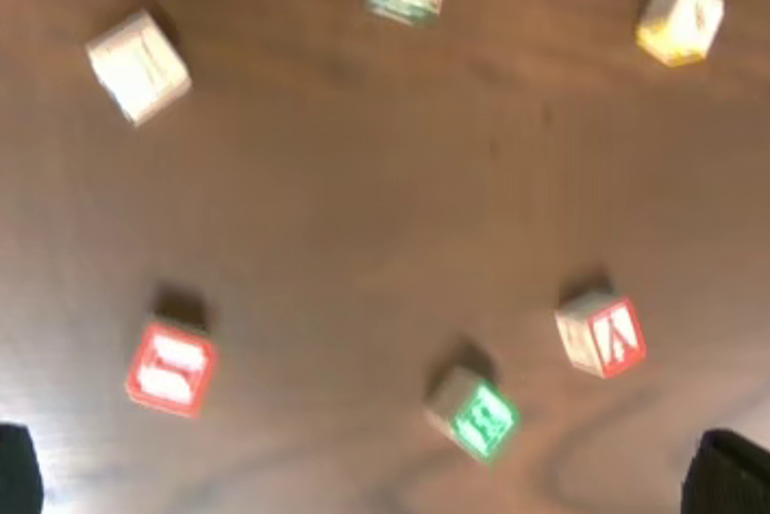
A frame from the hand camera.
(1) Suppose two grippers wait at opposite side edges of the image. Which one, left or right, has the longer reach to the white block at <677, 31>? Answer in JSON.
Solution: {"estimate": "left"}
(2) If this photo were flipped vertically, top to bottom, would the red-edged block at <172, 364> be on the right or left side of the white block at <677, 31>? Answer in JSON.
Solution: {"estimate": "left"}
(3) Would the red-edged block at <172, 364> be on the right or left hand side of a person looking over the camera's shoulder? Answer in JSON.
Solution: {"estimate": "left"}
